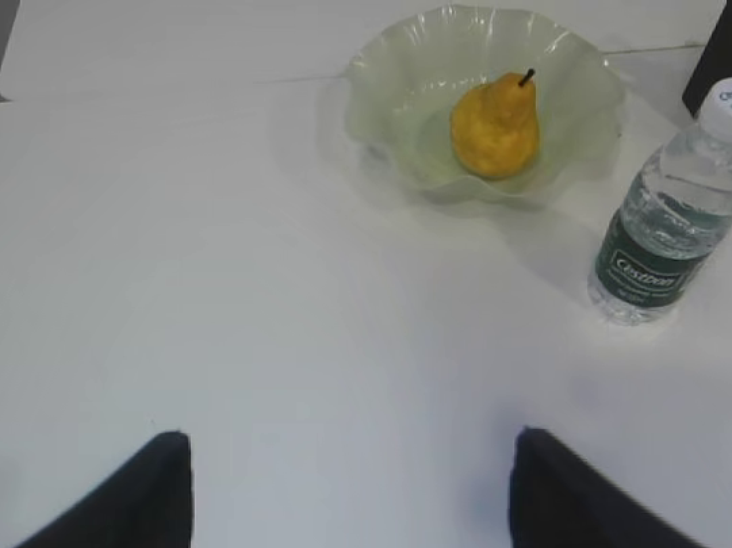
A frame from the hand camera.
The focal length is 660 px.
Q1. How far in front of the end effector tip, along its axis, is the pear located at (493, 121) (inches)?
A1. I'd say 16.1in.

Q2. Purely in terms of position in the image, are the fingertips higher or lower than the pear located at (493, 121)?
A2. The fingertips are lower in the image.

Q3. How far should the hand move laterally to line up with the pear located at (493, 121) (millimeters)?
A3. About 109mm right, I think.

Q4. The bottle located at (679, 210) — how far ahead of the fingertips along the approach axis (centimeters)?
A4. Estimated 26.6cm.

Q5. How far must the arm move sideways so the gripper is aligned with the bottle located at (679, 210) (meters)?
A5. It's 0.185m right.

